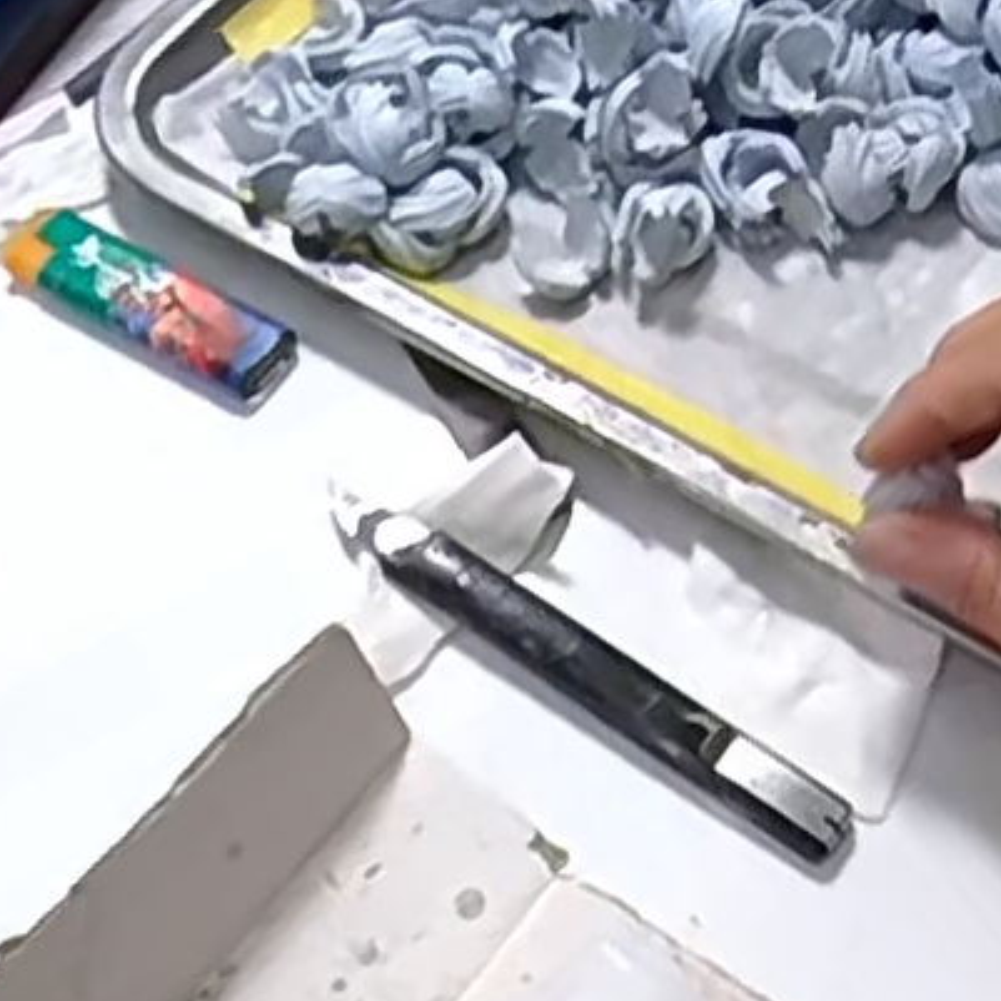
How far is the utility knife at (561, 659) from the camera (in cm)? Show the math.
Opposite edges: (333, 500), (845, 847)
Physical span across the line of sight ≈ 13.8 cm
Span in pixels = √((845 − 333)² + (847 − 500)²) = 619 px
Focal length ≈ 1600 px
Distance from the camera = focal length × physical span ÷ span in pixels = 1600 × 13.8 ÷ 619 = 35.7 cm
